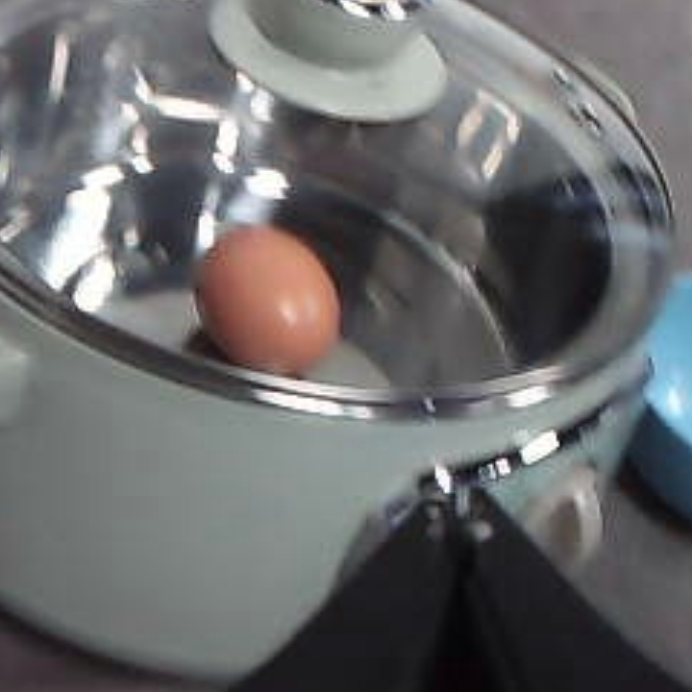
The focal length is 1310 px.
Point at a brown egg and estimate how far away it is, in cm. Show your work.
Pixel: (266, 298)
Opposite edges: (197, 301), (341, 301)
Apparent span = 341 - 197 = 144 px
Actual span ≈ 4.6 cm
Distance = focal length × actual span / apparent span = 1310 × 4.6 / 144 = 41.8 cm
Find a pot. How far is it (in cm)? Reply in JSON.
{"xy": [180, 442], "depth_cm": 31.4}
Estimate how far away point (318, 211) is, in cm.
48.7
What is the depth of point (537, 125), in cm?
46.8
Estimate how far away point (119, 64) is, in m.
0.44
